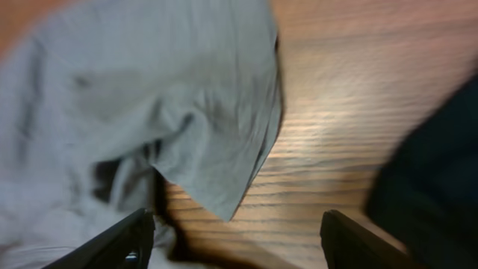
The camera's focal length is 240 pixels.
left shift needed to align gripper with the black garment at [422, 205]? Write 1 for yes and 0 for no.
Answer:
0
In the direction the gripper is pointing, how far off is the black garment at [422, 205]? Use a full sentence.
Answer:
In the gripper's forward direction, the gap from the tips to the black garment at [422, 205] measures 4.4 cm.
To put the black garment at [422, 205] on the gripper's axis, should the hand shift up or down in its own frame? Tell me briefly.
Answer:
It's down in the gripper's frame.
